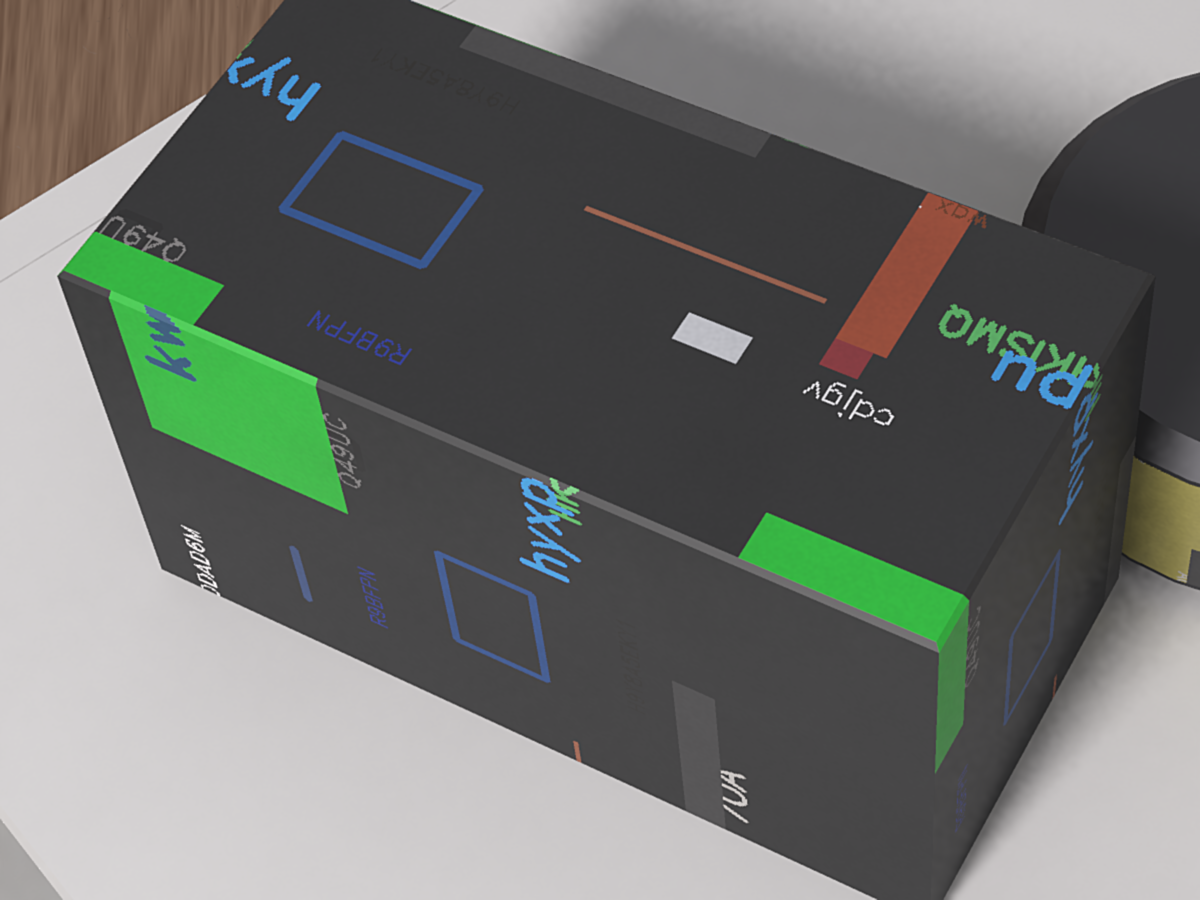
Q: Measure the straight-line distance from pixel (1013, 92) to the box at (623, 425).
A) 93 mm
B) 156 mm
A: B
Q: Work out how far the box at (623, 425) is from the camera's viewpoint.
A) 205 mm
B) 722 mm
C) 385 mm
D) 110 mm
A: C
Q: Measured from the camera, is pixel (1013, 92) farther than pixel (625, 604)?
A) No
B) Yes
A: B
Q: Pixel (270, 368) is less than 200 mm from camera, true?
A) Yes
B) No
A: B
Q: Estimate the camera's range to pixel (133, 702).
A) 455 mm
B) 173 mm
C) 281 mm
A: A
